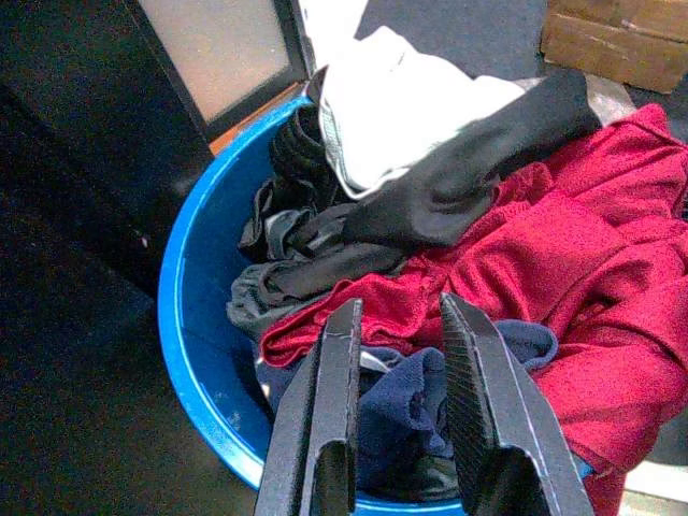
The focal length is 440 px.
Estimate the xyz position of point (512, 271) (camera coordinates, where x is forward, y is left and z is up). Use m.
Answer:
(0.248, -0.094, -0.007)

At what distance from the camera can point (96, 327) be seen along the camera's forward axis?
26.4 cm

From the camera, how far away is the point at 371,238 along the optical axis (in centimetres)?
28.0

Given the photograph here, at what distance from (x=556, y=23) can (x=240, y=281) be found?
910mm

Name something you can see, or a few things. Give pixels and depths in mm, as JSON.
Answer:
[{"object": "round blue plastic basin", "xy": [194, 321], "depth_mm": 295}, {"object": "bunched red garment", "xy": [559, 281], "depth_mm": 237}]

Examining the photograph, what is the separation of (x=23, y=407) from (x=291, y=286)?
0.162 metres

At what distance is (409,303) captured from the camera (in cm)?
26.0

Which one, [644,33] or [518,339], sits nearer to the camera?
[518,339]

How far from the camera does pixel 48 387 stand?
0.240 metres

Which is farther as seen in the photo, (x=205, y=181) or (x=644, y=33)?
(x=644, y=33)

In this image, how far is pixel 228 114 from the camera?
3.181ft

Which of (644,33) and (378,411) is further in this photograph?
(644,33)

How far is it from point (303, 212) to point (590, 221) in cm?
20.4

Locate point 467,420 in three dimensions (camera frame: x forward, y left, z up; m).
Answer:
(0.081, -0.022, -0.030)

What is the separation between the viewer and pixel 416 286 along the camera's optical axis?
263 millimetres

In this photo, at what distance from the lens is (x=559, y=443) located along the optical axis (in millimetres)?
67

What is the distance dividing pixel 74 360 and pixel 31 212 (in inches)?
3.52

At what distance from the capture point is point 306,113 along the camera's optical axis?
338 mm
